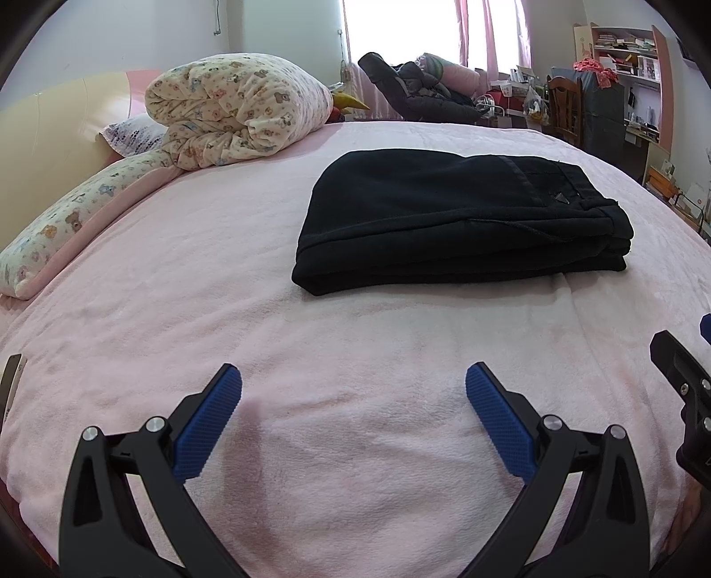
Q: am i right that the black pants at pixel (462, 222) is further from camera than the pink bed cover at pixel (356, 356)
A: yes
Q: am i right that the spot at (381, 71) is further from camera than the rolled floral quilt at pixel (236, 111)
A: yes
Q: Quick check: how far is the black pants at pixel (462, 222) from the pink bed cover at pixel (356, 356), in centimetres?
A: Roughly 11.2 centimetres in a straight line.
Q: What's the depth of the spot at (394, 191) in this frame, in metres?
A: I'd say 0.227 metres.
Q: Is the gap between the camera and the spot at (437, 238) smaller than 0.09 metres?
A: no
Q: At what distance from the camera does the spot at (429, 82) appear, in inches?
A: 48.6 inches or so.
